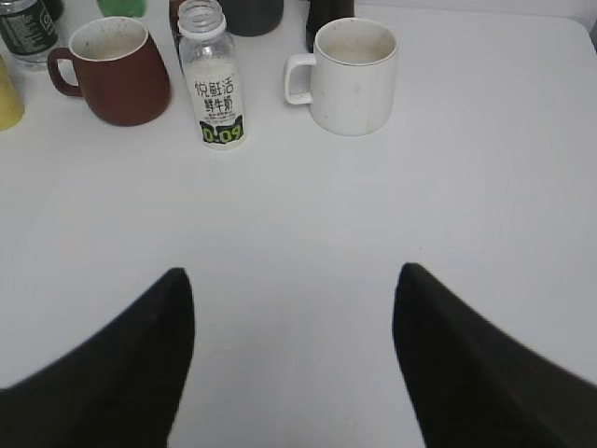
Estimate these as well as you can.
[request] Does the little white liquid at pixel (212, 78) sit sideways between the white mug at pixel (353, 74) and the image's right edge?
[reply] No.
[request] If someone looked at this image through the back of the sheet, on which side of the white mug at pixel (353, 74) would they see the little white liquid at pixel (212, 78), right or left?
[reply] Right.
[request] On which side of the red-brown mug at pixel (121, 74), left or right as the camera sees it, should a brace go so it doesn't tip when the gripper pushes it sideways?
[reply] Left.
[request] Reading the photo left to right like a line of English text, do you come to the red-brown mug at pixel (121, 74) after or before the photo's centre?
[reply] Before.
